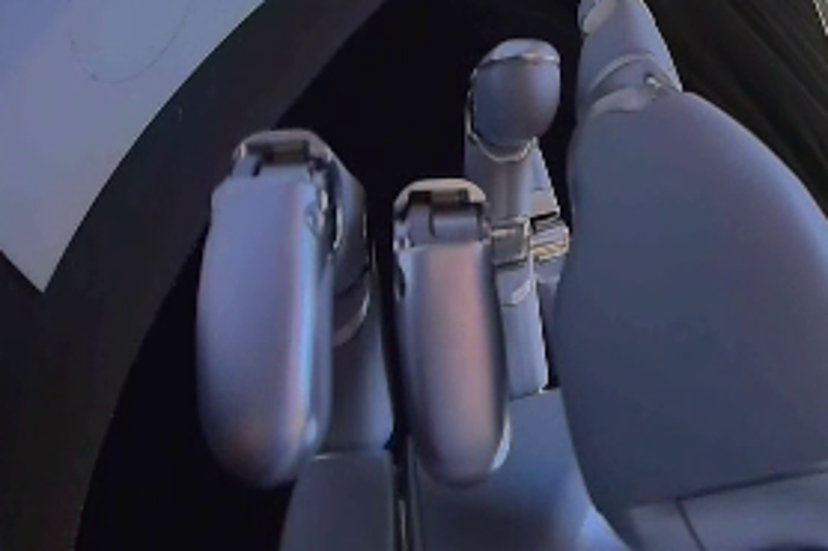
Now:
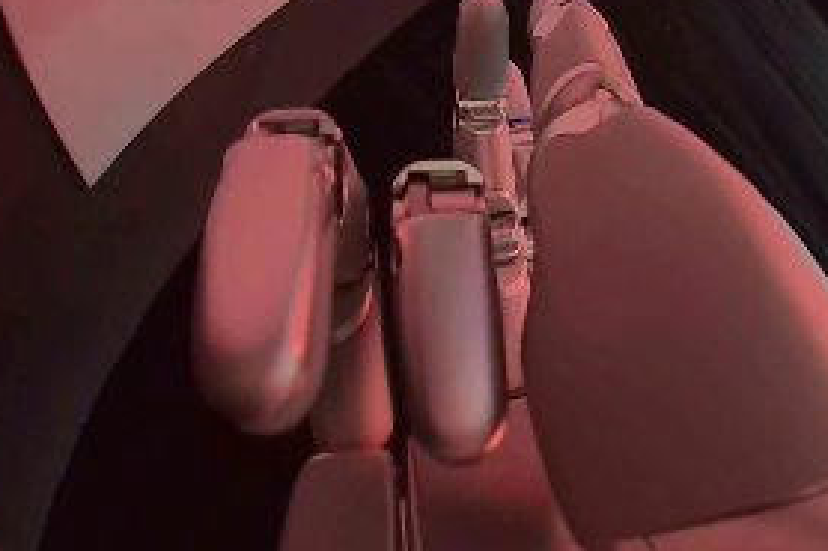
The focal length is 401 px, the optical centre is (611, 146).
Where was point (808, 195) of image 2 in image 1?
[790, 149]
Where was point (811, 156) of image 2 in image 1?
[790, 110]
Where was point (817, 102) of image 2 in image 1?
[792, 55]
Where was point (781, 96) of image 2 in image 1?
[756, 53]
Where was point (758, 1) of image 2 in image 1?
out of view
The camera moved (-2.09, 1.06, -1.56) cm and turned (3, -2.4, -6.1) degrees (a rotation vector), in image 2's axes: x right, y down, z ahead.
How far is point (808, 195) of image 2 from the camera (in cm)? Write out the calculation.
In image 1: (790, 149)
Lens distortion: too large to triangulate
Depth by eye ≈ 138.2 cm
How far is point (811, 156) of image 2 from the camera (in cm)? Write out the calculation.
In image 1: (790, 110)
Lens distortion: too large to triangulate
Depth by eye ≈ 154.8 cm
